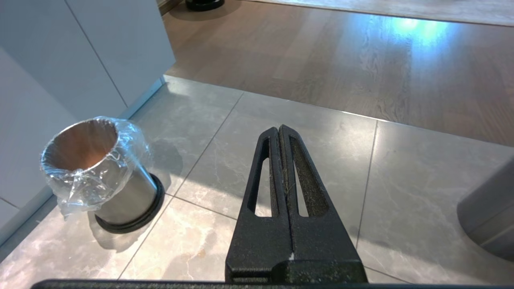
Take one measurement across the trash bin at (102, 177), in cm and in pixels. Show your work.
Real span ~ 33.0 cm
Edge pixels: (80, 122), (125, 232)
Span in pixels = sqrt((125 - 80)**2 + (232 - 122)**2) = 119 px
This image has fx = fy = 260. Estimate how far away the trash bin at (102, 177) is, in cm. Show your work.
Distance = focal length * real span / span in pixels = 260 * 33.0 / 119 = 72.1 cm
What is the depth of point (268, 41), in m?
1.364
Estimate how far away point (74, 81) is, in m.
0.750
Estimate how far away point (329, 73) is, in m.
1.162
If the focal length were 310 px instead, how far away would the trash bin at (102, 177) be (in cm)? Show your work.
Distance = focal length * real span / span in pixels = 310 * 33.0 / 119 = 86.0 cm
